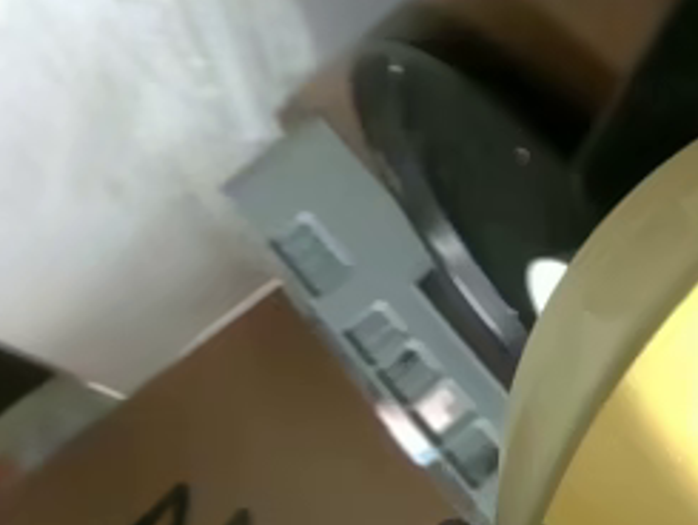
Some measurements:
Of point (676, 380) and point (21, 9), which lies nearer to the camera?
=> Point (676, 380).
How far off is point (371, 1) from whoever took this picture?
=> 29 centimeters.
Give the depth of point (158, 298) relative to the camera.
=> 116 centimeters.
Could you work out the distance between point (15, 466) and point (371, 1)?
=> 117 centimeters.
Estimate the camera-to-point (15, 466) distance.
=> 132 centimeters.
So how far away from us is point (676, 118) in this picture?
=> 23 centimeters.
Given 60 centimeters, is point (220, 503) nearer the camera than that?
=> No.
